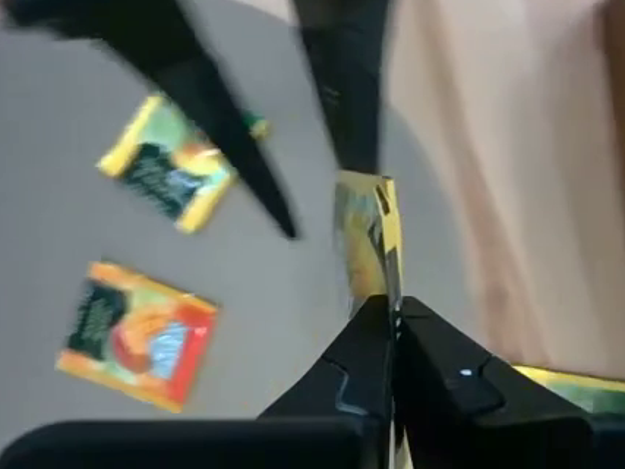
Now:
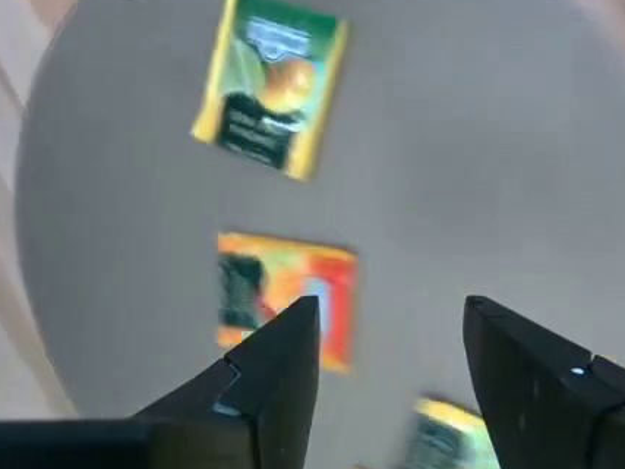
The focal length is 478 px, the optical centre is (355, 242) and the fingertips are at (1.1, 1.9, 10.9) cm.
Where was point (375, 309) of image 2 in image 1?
[222, 361]
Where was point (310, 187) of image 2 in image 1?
[196, 243]
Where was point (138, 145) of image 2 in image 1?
[36, 157]
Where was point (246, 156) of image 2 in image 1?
[144, 199]
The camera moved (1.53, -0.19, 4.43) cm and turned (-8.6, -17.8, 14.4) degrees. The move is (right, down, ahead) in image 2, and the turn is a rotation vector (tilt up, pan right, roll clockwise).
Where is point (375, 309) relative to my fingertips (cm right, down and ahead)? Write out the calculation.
Match in image 1: (222, 361)
Lens distortion: small
Corrected for the turn = (222, 361) rotated by (8.6, 17.8, -14.4) degrees = (397, 294)
Disparity in x = 397 − 375 = 22 px
Pixels from centre = 397 − 355 = 42 px
Depth = (focal length × move right − pixels from centre × move ahead) ÷ disparity = (478 × 1.53 − 42 × 4.43) ÷ 22 = (731.34 − 186.06) ÷ 22 = 545.28 ÷ 22 = 24.8 cm
Right of the camera = (x − centre x) × depth ÷ focal length = (375 − 355) × 24.8 ÷ 478 = 1.0 cm
Down from the camera = (y − centre y) × depth ÷ focal length = (309 − 242) × 24.8 ÷ 478 = 3.5 cm
From the fingertips = (right, down, depth) − fingertips = (1.0, 3.5, 24.8) − (1.1, 1.9, 10.9) = (-0.1, 1.6, 13.9) cm
Is that point where the fingertips would close? no
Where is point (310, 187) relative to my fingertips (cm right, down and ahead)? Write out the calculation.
Match in image 1: (196, 243)
Lens distortion: small
Corrected for the turn = (196, 243) rotated by (8.6, 17.8, -14.4) degrees = (344, 192)
Disparity in x = 344 − 310 = 34 px
Pixels from centre = 344 − 355 = -11 px
Depth = (focal length × move right − pixels from centre × move ahead) ÷ disparity = (478 × 1.53 − (-11) × 4.43) ÷ 34 = (731.34 − (-48.73)) ÷ 34 = 780.07 ÷ 34 = 22.9 cm
Right of the camera = (x − centre x) × depth ÷ focal length = (310 − 355) × 22.9 ÷ 478 = -2.2 cm
Down from the camera = (y − centre y) × depth ÷ focal length = (187 − 242) × 22.9 ÷ 478 = -2.6 cm
From the fingertips = (right, down, depth) − fingertips = (-2.2, -2.6, 22.9) − (1.1, 1.9, 10.9) = (-3.3, -4.5, 12.0) cm
Is that point where the fingertips would close? no
